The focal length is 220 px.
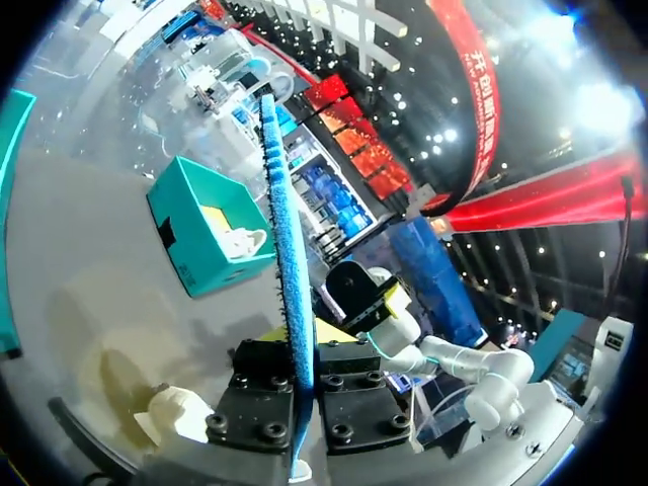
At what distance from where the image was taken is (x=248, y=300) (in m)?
0.595

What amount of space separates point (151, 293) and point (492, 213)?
5.724 meters

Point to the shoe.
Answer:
(177, 416)

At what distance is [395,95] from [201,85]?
5.532 meters

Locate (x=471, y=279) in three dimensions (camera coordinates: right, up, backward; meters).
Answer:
(5.762, -1.406, -6.428)

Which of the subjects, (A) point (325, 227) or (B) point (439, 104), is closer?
(B) point (439, 104)

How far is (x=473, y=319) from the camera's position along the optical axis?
2.003 metres

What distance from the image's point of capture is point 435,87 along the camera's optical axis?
352.4 centimetres

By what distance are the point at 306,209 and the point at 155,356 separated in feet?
22.950

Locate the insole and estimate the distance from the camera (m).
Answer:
(288, 244), 0.057 m

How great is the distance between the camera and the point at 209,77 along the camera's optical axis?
13.102ft

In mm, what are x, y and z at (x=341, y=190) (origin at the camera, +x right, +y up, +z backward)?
(812, 1716, -6979)

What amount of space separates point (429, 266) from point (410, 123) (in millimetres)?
5208

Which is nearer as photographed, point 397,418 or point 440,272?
point 397,418

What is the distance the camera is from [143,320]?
0.253 m

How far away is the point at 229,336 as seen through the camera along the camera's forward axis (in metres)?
0.427

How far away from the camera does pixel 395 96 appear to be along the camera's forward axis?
4.947m

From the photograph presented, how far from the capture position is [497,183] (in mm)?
3844

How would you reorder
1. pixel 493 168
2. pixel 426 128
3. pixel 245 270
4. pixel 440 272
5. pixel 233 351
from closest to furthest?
pixel 233 351 → pixel 245 270 → pixel 440 272 → pixel 493 168 → pixel 426 128
